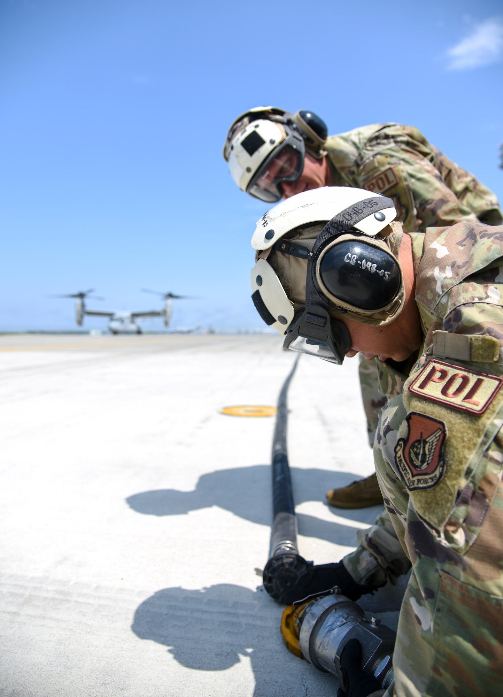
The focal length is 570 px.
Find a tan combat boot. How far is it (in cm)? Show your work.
Location: (356, 494)
Edges: (326, 499), (379, 490)
Apparent size = √((379 − 326)² + (499 − 490)²) = 54 px
Real size ≈ 12.6 cm
Distance = focal length × real size ÷ apparent size = 570 × 12.6 ÷ 54 = 133.0 cm
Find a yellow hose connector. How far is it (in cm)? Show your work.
Location: (292, 627)
Edges: (292, 605), (292, 652)
Apparent size = 652 − 605 = 47 px
Real size ≈ 7.1 cm
Distance = focal length × real size ÷ apparent size = 570 × 7.1 ÷ 47 = 86.1 cm
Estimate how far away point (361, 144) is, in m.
1.425
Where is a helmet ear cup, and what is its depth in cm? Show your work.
Location: (359, 275)
Edges: (318, 260), (400, 290)
Apparent size = √((400 − 318)² + (290 − 260)²) = 87 px
Real size ≈ 11.2 cm
Distance = focal length × real size ÷ apparent size = 570 × 11.2 ÷ 87 = 73.4 cm
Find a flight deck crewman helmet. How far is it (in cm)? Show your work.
Location: (327, 267)
Edges: (299, 350), (352, 188)
Apparent size = √((352 − 299)² + (350 − 188)²) = 170 px
Real size ≈ 23.9 cm
Distance = focal length × real size ÷ apparent size = 570 × 23.9 ÷ 170 = 80.1 cm
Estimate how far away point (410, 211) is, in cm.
126.8
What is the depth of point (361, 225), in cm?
76.3
